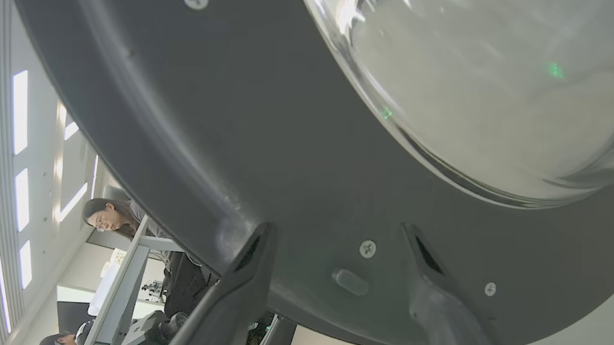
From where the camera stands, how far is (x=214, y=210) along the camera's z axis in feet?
0.367

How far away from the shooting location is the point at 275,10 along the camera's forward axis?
117mm

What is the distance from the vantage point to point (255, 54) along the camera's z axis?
0.115 meters

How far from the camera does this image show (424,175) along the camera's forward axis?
13.3cm

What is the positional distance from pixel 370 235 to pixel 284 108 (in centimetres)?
6.1

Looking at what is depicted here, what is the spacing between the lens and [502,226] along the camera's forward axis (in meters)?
0.152

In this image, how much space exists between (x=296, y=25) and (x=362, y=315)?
0.388 ft

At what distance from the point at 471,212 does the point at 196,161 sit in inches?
4.88

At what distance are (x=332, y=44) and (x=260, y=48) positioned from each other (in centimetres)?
2.8

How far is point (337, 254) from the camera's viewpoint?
12.2 centimetres

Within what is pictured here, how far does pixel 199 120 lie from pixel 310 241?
0.060 meters

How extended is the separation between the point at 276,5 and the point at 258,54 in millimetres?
19

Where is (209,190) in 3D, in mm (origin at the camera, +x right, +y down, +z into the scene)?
(-35, 7, 112)

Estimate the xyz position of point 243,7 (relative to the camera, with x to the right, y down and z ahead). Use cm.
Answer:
(-2.2, -5.8, 11.5)

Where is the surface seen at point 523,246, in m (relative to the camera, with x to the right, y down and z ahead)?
(0.122, 0.041, 0.161)

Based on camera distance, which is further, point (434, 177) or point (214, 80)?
point (434, 177)

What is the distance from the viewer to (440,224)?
136 mm

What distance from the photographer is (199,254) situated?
0.110 m

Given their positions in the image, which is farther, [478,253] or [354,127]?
[478,253]

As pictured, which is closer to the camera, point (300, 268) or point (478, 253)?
point (300, 268)

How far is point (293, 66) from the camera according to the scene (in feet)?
0.385
